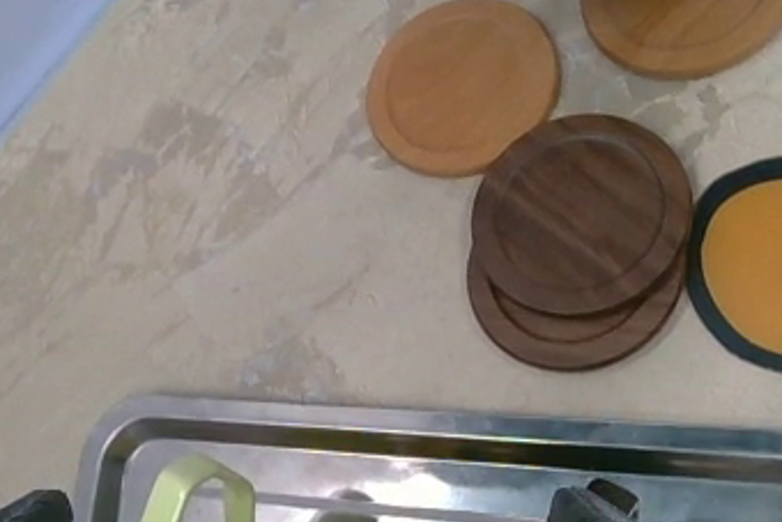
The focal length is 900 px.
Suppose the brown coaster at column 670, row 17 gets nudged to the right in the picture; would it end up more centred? no
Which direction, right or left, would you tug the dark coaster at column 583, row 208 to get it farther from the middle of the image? right
